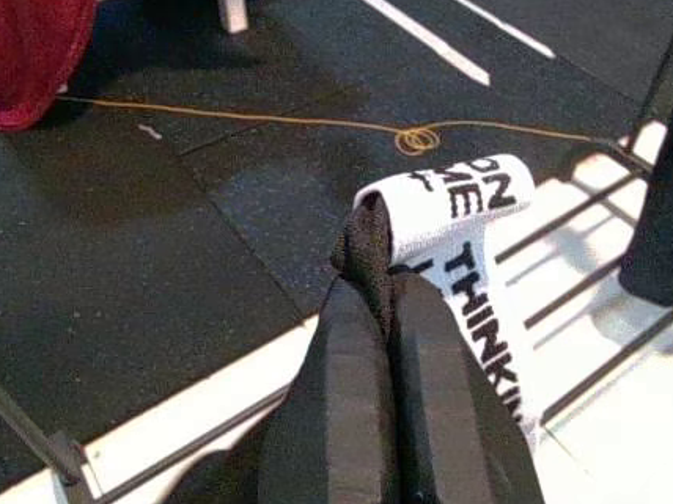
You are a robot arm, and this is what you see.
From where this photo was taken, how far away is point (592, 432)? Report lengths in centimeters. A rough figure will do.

approximately 89 cm

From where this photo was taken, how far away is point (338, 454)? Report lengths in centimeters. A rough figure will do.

approximately 7 cm

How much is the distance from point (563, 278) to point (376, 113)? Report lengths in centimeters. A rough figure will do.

approximately 50 cm

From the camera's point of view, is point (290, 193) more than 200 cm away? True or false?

false

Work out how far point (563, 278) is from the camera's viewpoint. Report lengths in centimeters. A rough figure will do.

approximately 105 cm

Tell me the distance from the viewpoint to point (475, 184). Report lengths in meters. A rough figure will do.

approximately 0.13 m

